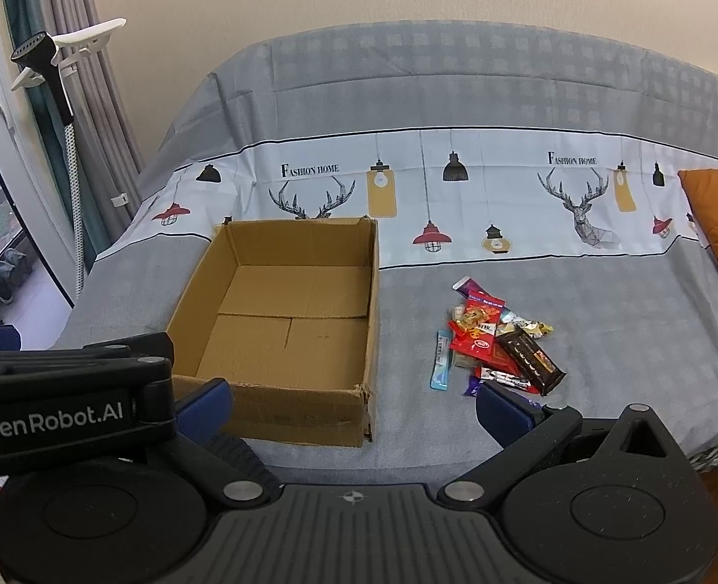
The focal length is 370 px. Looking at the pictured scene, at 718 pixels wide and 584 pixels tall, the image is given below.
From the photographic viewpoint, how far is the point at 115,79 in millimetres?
863

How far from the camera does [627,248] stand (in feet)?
2.285

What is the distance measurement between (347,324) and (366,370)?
0.626 ft

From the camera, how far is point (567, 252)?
2.324 ft

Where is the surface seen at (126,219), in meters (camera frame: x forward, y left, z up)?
(0.901, 0.657, 0.206)

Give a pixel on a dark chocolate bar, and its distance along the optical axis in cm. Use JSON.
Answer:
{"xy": [532, 361], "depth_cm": 51.6}

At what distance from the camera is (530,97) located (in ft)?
2.328

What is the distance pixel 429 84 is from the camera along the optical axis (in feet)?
2.385

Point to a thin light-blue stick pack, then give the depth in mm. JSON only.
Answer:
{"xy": [443, 361], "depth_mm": 561}

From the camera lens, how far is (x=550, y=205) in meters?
0.757

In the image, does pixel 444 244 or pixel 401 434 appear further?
pixel 444 244

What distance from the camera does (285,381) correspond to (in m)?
0.534

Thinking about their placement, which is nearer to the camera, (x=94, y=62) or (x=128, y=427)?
(x=128, y=427)

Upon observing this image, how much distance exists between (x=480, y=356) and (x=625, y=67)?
0.833m

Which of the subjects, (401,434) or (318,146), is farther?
(318,146)

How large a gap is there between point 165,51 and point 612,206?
126.5 centimetres

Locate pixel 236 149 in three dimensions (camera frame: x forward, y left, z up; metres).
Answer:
(0.800, 0.286, 0.333)

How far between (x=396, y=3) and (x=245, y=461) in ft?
3.285

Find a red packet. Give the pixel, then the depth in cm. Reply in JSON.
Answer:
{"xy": [478, 335], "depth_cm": 55.0}

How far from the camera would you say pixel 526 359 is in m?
0.520
